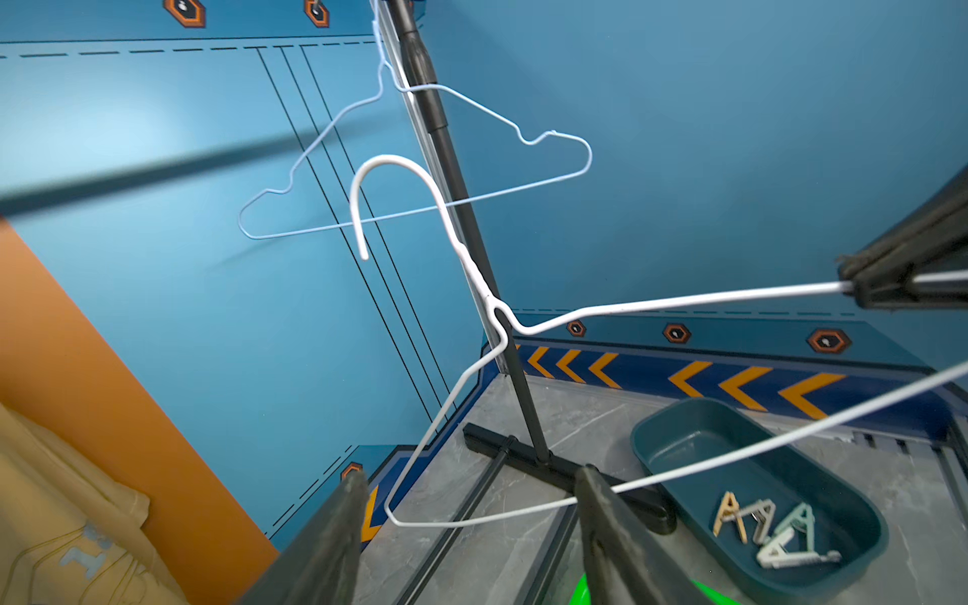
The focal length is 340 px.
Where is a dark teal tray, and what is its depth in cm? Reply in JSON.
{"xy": [697, 429], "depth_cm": 55.9}
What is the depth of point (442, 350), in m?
0.779
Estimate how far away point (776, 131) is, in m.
0.437
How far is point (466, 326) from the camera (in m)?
0.844
